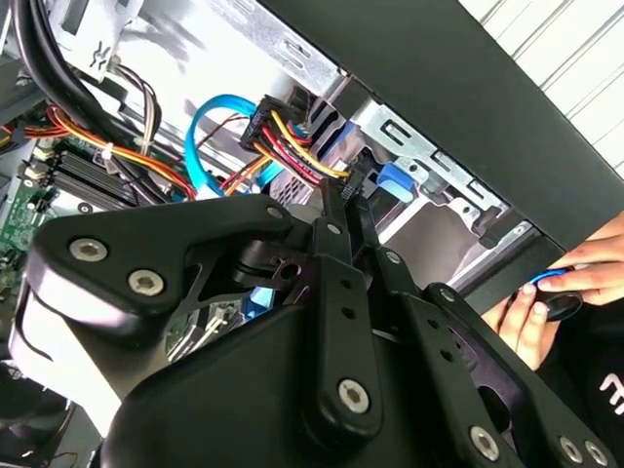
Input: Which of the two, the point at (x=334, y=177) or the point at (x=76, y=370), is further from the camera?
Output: The point at (x=334, y=177).
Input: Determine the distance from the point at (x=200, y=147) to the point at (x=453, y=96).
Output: ~9.3 inches.
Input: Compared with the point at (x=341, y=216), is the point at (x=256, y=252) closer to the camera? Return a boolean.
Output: True
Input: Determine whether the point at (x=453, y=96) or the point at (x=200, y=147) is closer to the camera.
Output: The point at (x=453, y=96).
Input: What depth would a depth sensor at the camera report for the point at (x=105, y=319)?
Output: ~2.6 inches.
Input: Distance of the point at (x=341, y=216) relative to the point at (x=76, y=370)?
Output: ~3.5 inches.
